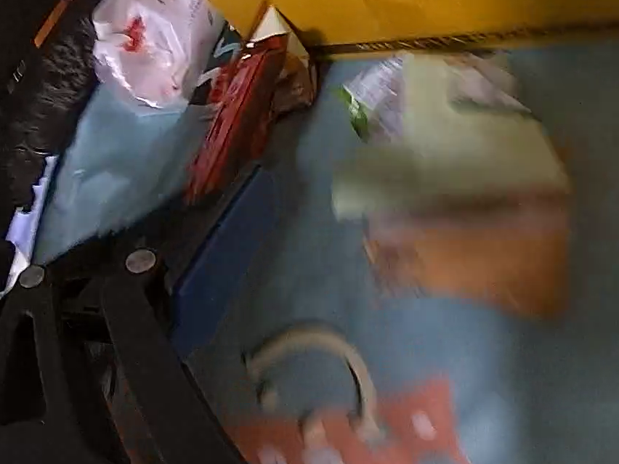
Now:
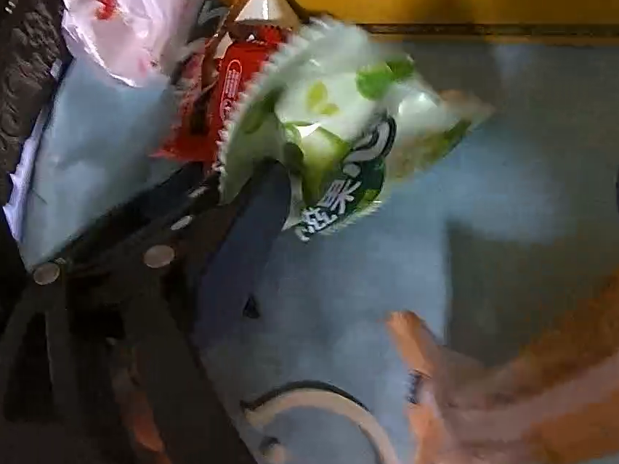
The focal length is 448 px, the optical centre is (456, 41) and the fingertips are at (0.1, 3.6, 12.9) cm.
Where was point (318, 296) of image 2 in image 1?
[316, 245]
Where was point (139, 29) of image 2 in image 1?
[162, 60]
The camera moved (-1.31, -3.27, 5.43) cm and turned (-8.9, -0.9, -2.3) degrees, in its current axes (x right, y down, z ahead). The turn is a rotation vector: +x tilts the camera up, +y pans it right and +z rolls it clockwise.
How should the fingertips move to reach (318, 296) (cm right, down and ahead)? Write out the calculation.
In image 1: (316, 245)
Lens distortion: too large to triangulate
Depth by eye ~ 14.9 cm
Right of the camera ~ -5.4 cm
Down from the camera ~ 10.0 cm
Offset = (right, down, depth) - fingertips = (-5.4, 10.0, 14.9) - (0.1, 3.6, 12.9) = (-5.5, 6.4, 2.0) cm
Would closing now pinch that exact spot? no
